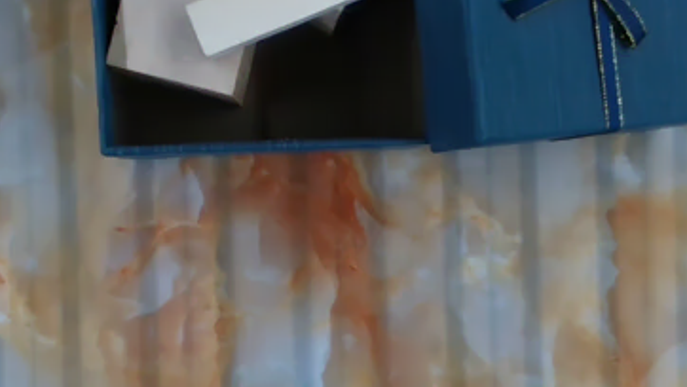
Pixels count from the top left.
How far does the spot at pixel (389, 25) sit from the spot at pixel (583, 88), in cm?
11.1cm

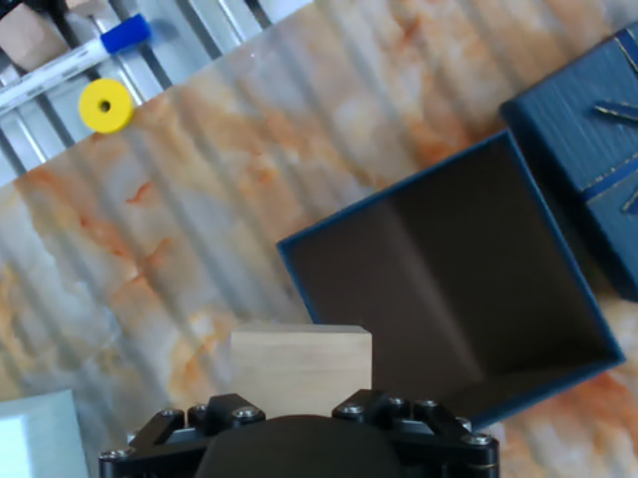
How far does the spot at pixel (32, 133) sit from the spot at pixel (363, 96), in cm?
23.3cm

